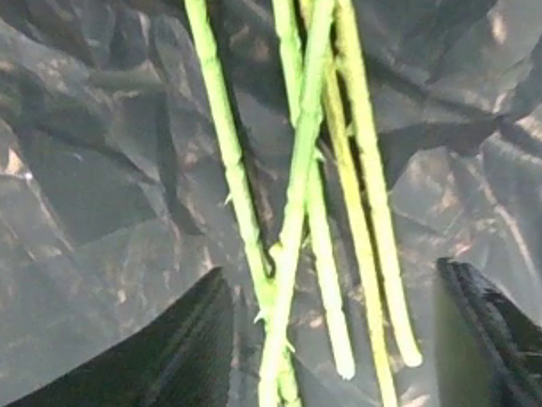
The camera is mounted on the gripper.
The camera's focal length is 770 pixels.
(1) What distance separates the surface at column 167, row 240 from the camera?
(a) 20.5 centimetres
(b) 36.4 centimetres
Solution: a
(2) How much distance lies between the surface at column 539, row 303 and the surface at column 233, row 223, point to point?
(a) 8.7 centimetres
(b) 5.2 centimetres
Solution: a
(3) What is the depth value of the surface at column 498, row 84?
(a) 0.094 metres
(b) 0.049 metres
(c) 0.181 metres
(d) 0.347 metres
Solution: c
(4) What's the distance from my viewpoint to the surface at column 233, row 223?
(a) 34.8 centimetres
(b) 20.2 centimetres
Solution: b
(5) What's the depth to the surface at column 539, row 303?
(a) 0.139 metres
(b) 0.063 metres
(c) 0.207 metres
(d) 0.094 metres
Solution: c
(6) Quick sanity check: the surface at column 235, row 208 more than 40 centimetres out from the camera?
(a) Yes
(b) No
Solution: b
